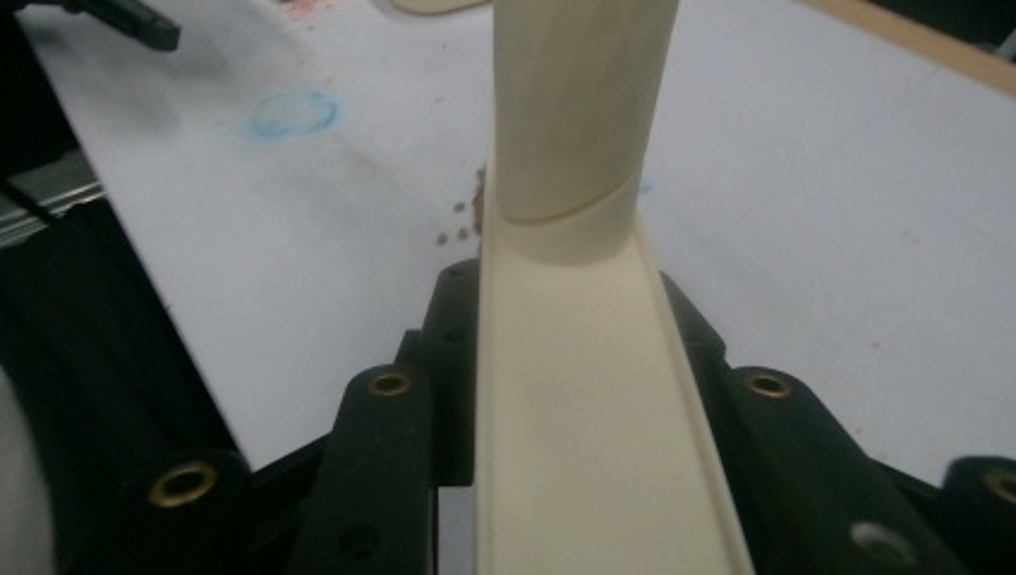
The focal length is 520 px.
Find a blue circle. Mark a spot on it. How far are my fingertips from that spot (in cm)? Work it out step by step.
Where the fingertips would meet: pixel (548, 317), depth ≈ 11.2 cm
Blue circle: pixel (298, 113), depth ≈ 30.9 cm
Forward = object depth - fingertip depth = 30.9 - 11.2 = 19.7 cm
Right of the fingertips ≈ -13.3 cm
Down from the fingertips ≈ -11.0 cm
Distance = sqrt(forward^2 + right^2 + down^2) = sqrt(19.7^2 + (-13.3)^2 + (-11.0)^2) = 26.2 cm
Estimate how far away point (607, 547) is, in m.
0.06
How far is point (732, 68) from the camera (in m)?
0.36
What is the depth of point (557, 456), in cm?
6.9
